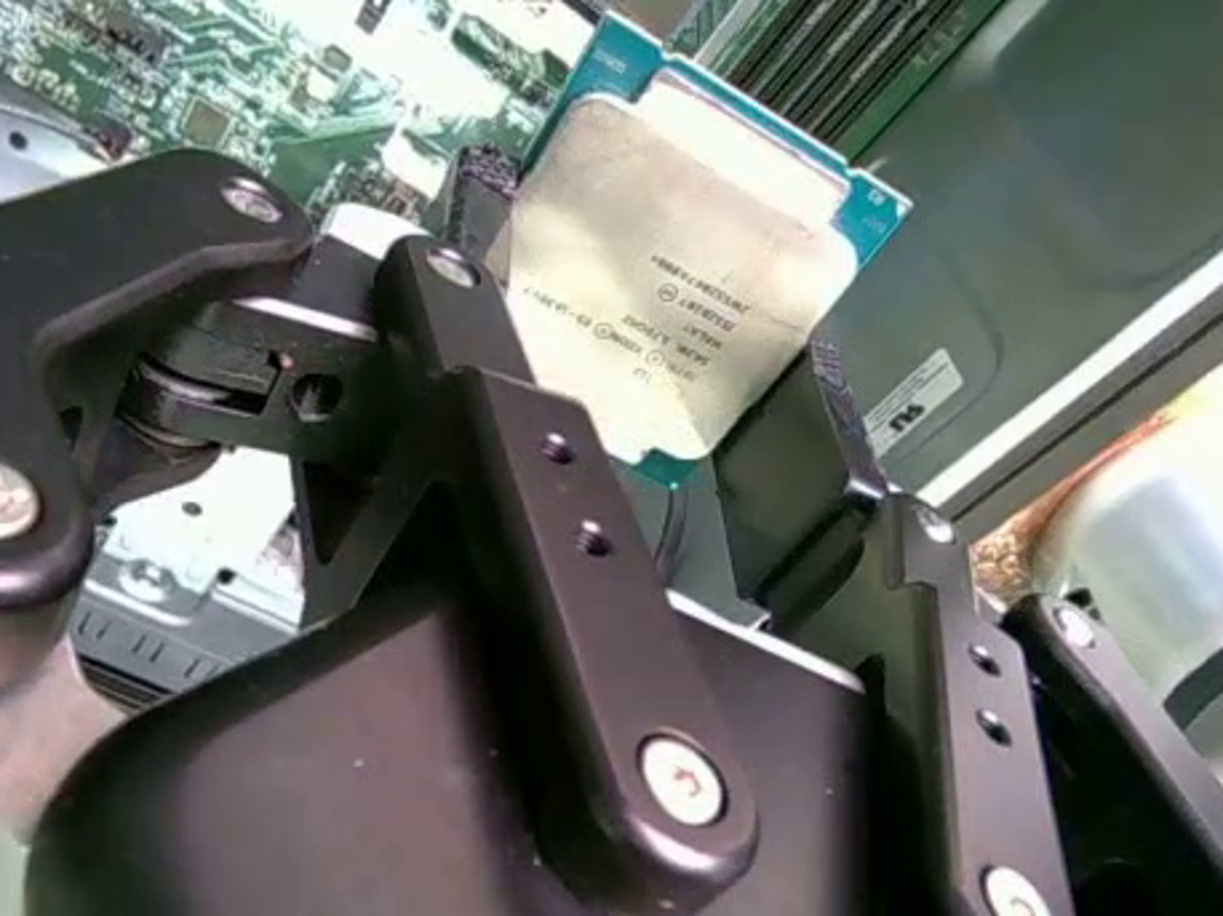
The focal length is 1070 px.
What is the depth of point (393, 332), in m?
0.098
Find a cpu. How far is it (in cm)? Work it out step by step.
Position in the image: (711, 214)
Edges: (525, 170), (796, 351)
Span in the image = √((796 - 525)² + (351 - 170)²) = 326 px
Physical span ≈ 4.0 cm
Distance from the camera = focal length × physical span / span in the image = 1070 × 4.0 / 326 = 13.1 cm
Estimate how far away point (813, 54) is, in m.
0.291
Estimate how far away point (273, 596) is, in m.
0.342
